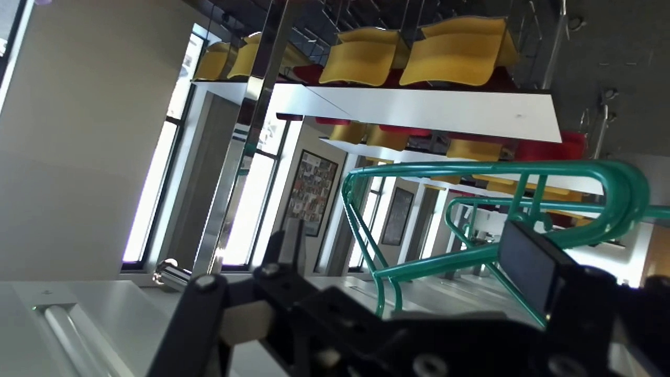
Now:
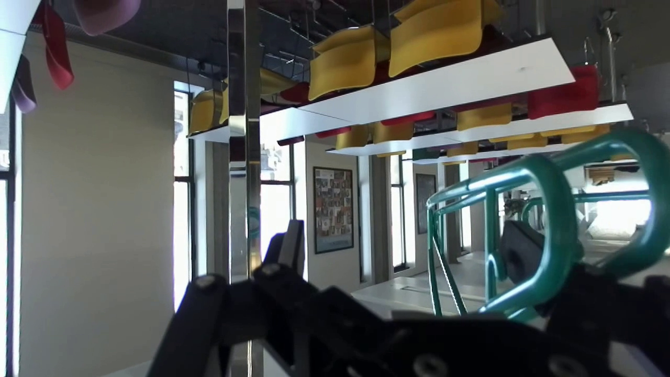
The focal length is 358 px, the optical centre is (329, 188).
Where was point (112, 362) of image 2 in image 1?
[52, 275]
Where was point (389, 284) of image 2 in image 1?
[340, 280]
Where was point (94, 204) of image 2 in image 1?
[79, 117]
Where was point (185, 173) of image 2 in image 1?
[178, 115]
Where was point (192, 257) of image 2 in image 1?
[160, 198]
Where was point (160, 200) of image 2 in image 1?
[146, 135]
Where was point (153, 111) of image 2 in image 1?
[164, 45]
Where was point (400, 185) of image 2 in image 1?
[378, 193]
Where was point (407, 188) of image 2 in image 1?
[384, 198]
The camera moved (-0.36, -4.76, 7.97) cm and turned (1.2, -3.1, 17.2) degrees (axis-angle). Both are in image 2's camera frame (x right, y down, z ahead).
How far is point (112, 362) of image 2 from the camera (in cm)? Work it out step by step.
In image 1: (52, 275)
Lens distortion: small
Without the rotation = (52, 275) rotated by (-1.2, 3.1, -17.2) degrees = (117, 353)
Disparity in y = 353 − 362 = -9 px, too small to triangulate
Estimated depth ≈ 319.1 cm
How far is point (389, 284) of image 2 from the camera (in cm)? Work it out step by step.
In image 1: (340, 280)
Lens distortion: small
Without the rotation = (340, 280) rotated by (-1.2, 3.1, -17.2) degrees = (387, 278)
Disparity in y = 278 − 284 = -6 px, too small to triangulate
Estimated depth ≈ 480.9 cm
